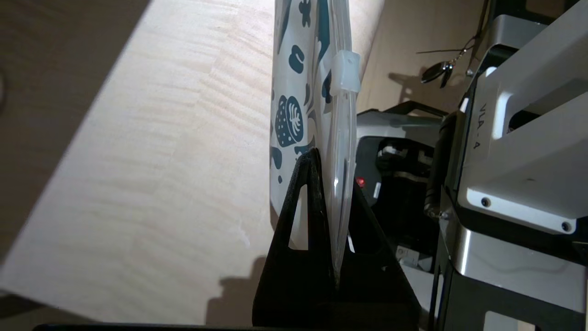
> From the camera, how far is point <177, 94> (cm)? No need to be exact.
25
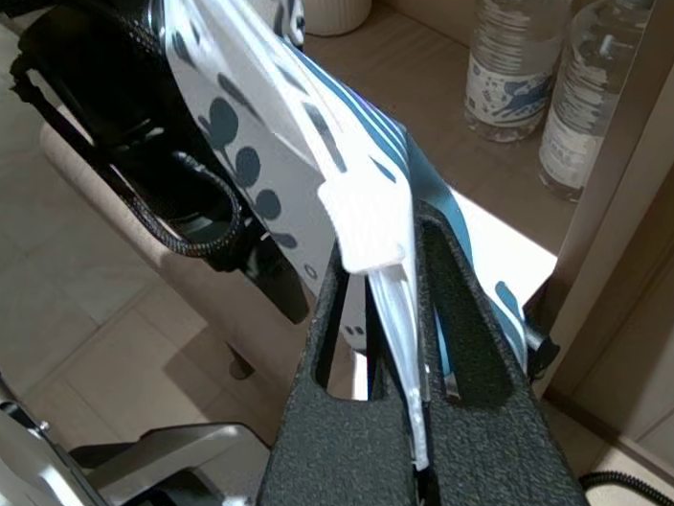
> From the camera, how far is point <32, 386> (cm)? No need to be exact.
131
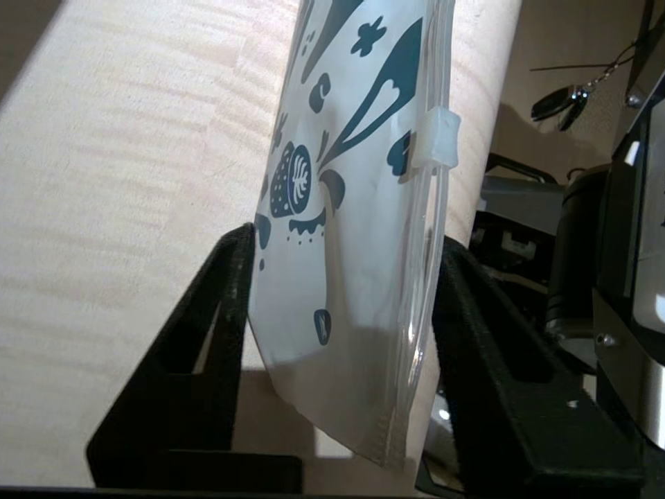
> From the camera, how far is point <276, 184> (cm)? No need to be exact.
16
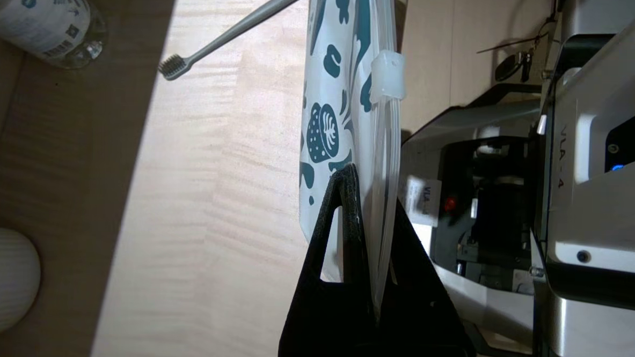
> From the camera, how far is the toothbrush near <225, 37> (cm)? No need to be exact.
31
